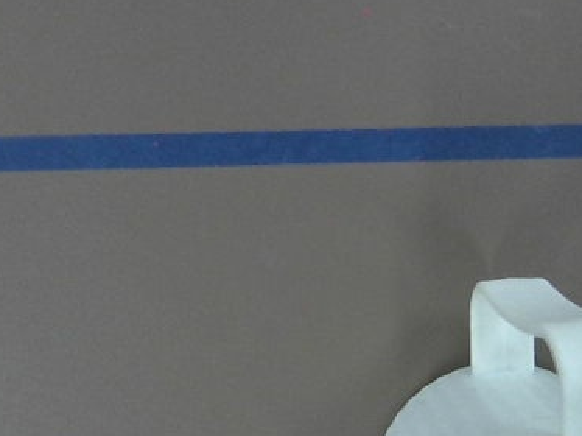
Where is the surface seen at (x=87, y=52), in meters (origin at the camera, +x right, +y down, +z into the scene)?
(-0.057, -0.047, 0.211)

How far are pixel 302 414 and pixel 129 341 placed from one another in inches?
2.26

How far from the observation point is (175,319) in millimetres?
217

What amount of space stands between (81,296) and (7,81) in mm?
65

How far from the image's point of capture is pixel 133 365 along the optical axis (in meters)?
0.218

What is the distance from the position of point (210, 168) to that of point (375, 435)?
96 mm

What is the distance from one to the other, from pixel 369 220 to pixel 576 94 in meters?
0.070

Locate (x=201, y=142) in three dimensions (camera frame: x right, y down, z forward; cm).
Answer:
(-2.6, -2.2, 21.3)

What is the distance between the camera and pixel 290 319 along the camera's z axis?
0.217m

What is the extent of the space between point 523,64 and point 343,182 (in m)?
0.062

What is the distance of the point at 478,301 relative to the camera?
0.201 metres

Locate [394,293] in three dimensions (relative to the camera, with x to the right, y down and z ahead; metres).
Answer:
(0.031, 0.023, 0.217)

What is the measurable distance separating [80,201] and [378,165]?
0.289ft

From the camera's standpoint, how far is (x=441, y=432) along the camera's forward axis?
0.182 m

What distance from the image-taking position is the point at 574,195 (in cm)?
21.5

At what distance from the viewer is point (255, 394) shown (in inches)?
8.63

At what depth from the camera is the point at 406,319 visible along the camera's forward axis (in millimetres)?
218

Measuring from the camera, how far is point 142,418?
0.220 meters
